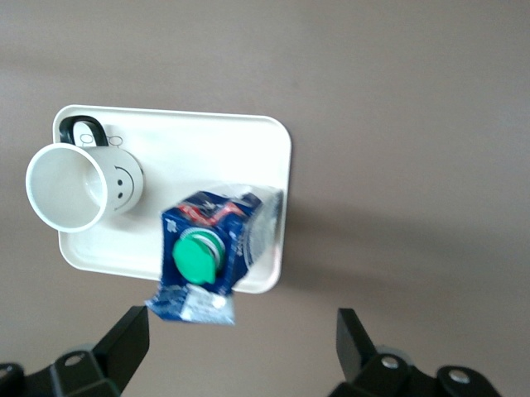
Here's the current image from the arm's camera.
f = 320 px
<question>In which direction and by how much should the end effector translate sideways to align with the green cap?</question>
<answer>Left: 0.034 m.</answer>
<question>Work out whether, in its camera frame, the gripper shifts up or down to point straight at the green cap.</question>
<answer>Up.</answer>
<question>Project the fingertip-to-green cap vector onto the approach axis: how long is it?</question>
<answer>0.054 m.</answer>
